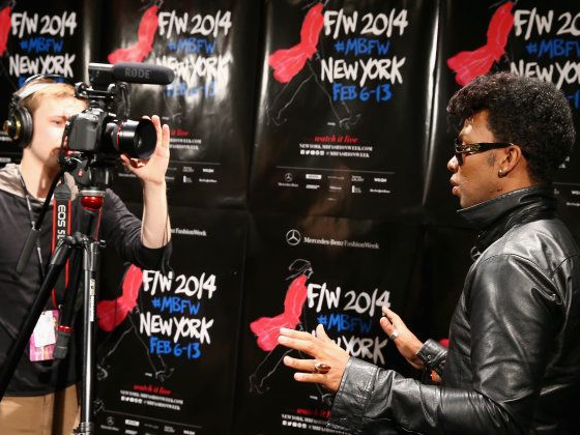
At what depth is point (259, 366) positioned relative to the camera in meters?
2.98

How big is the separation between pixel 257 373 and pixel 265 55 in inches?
58.2

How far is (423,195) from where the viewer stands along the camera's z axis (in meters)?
2.72

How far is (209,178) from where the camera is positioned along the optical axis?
3101 mm

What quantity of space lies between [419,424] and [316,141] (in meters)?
1.72

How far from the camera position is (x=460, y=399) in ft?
4.35

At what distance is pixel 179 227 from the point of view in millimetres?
3133

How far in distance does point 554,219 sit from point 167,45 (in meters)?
2.25

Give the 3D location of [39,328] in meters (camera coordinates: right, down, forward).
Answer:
(-0.82, 0.36, 2.12)

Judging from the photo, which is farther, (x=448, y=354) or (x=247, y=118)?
(x=247, y=118)

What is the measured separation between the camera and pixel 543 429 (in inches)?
56.4

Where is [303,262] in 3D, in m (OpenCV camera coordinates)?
(0.06, 0.20, 2.90)

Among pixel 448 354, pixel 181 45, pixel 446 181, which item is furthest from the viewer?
pixel 181 45

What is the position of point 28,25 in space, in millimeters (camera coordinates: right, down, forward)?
(-1393, -1023, 3440)

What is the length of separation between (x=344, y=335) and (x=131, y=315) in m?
1.09

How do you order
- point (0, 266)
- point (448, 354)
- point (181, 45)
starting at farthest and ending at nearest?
1. point (181, 45)
2. point (0, 266)
3. point (448, 354)

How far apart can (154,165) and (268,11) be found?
4.26 feet

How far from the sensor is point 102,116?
181 centimetres

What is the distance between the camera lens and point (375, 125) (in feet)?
9.17

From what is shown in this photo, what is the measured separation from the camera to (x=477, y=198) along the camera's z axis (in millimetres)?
1606

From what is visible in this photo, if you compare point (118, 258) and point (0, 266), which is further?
point (118, 258)

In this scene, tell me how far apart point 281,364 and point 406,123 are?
3.96ft

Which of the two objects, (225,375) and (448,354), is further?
(225,375)
